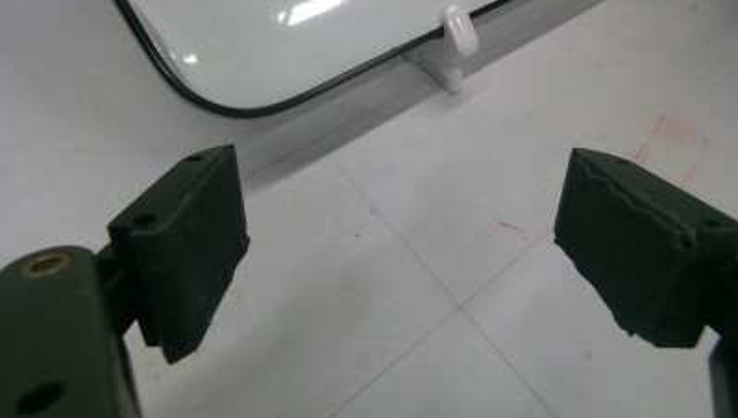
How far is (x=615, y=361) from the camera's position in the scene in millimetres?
138

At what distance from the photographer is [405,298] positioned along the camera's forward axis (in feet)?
0.466

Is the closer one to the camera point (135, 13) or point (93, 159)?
point (135, 13)

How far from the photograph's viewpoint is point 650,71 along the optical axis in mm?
214

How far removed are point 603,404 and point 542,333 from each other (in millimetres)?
28

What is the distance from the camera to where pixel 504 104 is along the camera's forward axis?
0.193 metres

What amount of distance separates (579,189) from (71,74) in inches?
8.41

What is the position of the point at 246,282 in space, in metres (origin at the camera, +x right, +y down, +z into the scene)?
(-0.043, 0.025, 0.140)

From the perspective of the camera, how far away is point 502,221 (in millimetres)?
161

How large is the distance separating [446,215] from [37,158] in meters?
0.164

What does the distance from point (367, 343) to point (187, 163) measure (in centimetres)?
8.1

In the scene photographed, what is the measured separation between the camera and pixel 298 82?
0.479 ft

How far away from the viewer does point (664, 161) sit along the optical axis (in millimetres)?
183

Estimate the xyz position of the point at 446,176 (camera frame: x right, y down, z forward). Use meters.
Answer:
(0.033, -0.014, 0.170)

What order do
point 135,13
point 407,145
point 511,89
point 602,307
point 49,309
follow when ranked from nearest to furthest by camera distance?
point 49,309 → point 135,13 → point 602,307 → point 407,145 → point 511,89

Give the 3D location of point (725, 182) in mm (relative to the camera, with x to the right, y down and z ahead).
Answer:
(164, -12, 180)

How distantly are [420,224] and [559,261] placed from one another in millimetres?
56

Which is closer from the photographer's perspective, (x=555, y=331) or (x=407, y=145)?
(x=555, y=331)

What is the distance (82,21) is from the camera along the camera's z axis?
0.201 m

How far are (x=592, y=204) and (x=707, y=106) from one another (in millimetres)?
183

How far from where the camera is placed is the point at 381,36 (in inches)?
6.24

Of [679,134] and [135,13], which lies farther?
[679,134]

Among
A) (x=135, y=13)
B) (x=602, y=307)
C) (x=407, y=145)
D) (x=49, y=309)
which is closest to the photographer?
(x=49, y=309)
